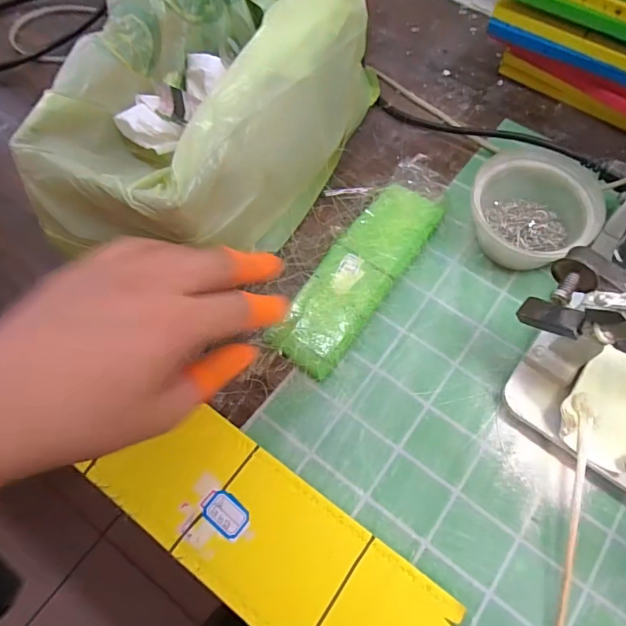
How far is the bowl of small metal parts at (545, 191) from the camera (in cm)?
37.5
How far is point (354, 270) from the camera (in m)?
0.36
